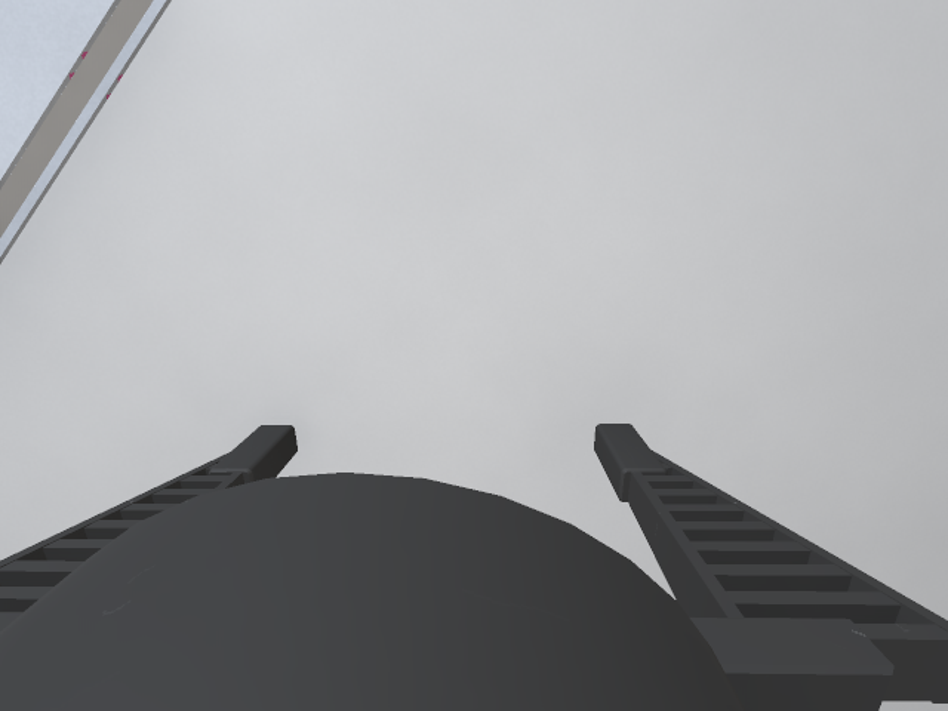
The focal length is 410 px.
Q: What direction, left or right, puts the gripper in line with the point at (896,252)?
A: Right.
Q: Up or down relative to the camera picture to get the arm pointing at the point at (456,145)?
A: Up.
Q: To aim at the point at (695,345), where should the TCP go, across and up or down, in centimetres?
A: Right by 6.4 centimetres, up by 2.0 centimetres.
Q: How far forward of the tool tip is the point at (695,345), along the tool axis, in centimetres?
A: 1.3 centimetres.
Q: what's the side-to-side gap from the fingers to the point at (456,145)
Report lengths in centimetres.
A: Right by 0.3 centimetres.
